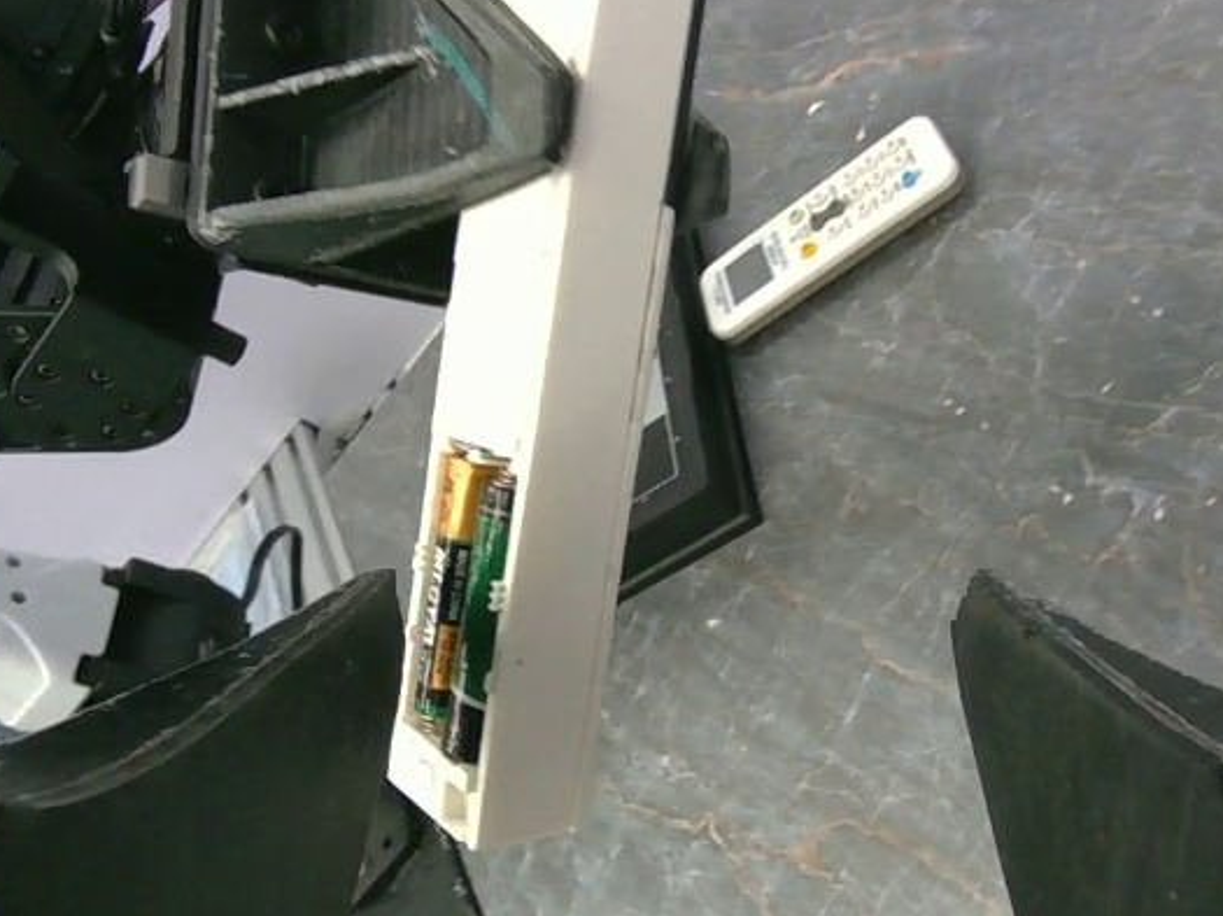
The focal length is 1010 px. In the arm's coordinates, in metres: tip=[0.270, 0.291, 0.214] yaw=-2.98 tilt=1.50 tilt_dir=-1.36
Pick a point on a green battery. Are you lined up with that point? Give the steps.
Green battery: at (499, 495)
Where the gripper would land if lowered vertically: (1114, 859)
Offset right in the picture ≈ -0.015 m
Offset up in the picture ≈ 0.011 m
Picture right, in the arm's axes = (cos(yaw), sin(yaw)) = (cos(-2.98), sin(-2.98)) = (-0.987, -0.161)
Picture up, in the arm's axes = (-sin(yaw), cos(yaw)) = (0.161, -0.987)
Move = offset right * picture right + offset up * picture up = -0.015 * (-0.987, -0.161) + 0.011 * (0.161, -0.987) = (0.017, -0.008) m
New position = tip + move = (0.270, 0.291) + (0.017, -0.008) = (0.287, 0.283) m
Distance to move = sqrt(0.017^2 + (-0.008)^2) = 0.019 m
Lined up (within 0.02 m)? 0.019 < 0.02, so yes
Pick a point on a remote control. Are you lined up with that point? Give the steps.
Remote control: at (881, 192)
Where the gripper would land if lowered vertically: (1114, 859)
Offset right in the picture ≈ -0.026 m
Offset up in the picture ≈ 0.279 m
Picture right, in the arm's axes = (cos(yaw), sin(yaw)) = (cos(-2.98), sin(-2.98)) = (-0.987, -0.161)
Picture up, in the arm's axes = (-sin(yaw), cos(yaw)) = (0.161, -0.987)
Move = offset right * picture right + offset up * picture up = -0.026 * (-0.987, -0.161) + 0.279 * (0.161, -0.987) = (0.071, -0.271) m
New position = tip + move = (0.270, 0.291) + (0.071, -0.271) = (0.341, 0.020) m
Distance to move = sqrt(0.071^2 + (-0.271)^2) = 0.280 m
Lined up (within 0.02 m)? 0.280 >= 0.02, so no
